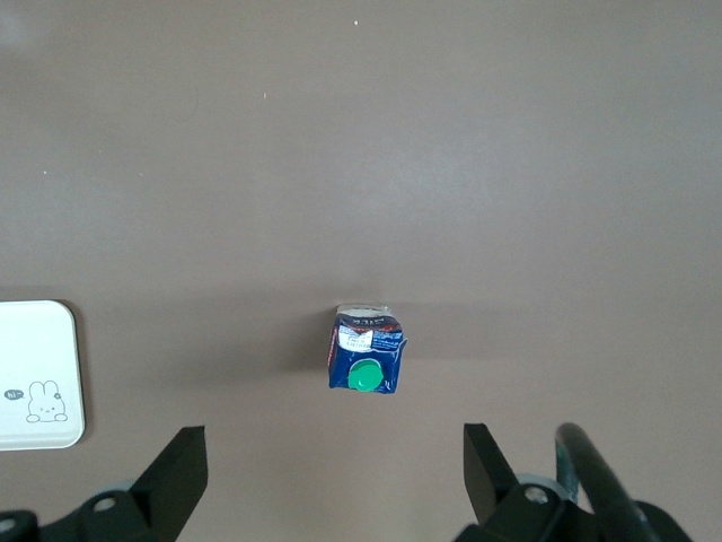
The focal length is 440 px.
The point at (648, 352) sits 64 cm from the camera.
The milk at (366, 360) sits 43 cm from the camera.
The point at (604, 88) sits 59 cm from the camera.
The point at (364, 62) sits 59 cm from the camera.
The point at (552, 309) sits 63 cm from the camera.
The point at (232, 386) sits 64 cm from the camera.
